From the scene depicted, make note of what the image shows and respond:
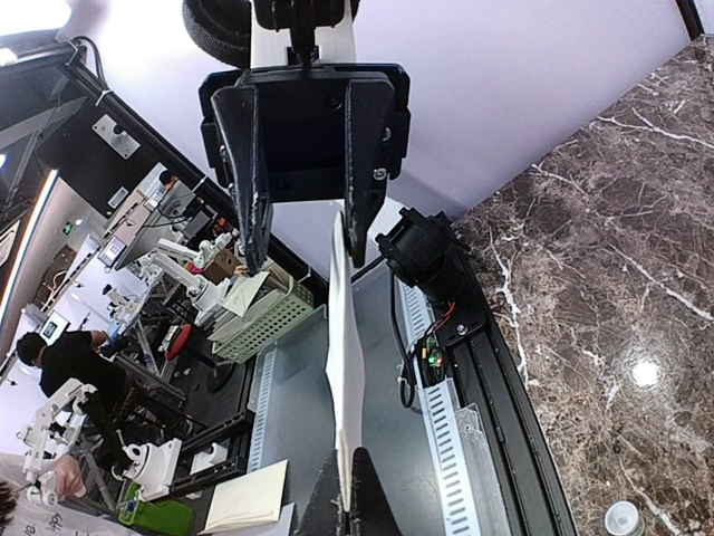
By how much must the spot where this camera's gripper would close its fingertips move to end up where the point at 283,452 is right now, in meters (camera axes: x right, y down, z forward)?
(-0.104, 0.254, 0.487)

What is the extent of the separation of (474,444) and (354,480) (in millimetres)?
357

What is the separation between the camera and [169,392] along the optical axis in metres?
2.954

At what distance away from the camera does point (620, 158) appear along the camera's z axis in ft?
1.511

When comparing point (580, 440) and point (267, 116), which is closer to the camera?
point (267, 116)

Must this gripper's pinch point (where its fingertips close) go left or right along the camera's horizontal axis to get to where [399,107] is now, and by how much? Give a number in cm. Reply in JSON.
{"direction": "right", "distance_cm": 2.5}

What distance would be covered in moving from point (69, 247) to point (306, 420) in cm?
604.2

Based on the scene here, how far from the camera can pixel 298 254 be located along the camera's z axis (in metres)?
0.766

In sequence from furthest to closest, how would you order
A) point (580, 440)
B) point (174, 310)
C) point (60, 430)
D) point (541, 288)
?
point (174, 310), point (60, 430), point (541, 288), point (580, 440)

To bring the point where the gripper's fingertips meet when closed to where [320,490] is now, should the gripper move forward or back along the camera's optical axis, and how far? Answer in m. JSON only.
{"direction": "back", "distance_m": 0.022}

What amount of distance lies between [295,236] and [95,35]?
1.815 ft

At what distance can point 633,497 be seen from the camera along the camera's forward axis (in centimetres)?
22.0

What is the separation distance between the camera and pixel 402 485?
0.397 meters

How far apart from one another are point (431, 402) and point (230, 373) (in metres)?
2.490

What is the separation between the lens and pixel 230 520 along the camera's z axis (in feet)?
1.705

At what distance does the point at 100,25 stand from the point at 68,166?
29.8 centimetres

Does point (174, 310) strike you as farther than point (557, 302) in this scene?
Yes

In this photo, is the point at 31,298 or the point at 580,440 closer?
the point at 580,440

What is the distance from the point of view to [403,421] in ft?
1.524

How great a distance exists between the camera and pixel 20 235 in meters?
3.560

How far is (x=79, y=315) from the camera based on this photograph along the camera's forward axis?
2.961m

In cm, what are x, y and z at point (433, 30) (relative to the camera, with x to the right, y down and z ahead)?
(13.9, -38.0, 52.1)

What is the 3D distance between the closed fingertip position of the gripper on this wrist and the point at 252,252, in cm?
7.4

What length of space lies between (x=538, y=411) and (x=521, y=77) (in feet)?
1.748

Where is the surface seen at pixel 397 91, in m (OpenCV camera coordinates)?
(0.024, -0.085, 0.169)

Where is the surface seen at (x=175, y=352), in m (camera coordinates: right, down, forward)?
(-1.290, 0.632, 2.649)

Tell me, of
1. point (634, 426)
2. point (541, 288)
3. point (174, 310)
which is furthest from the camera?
point (174, 310)
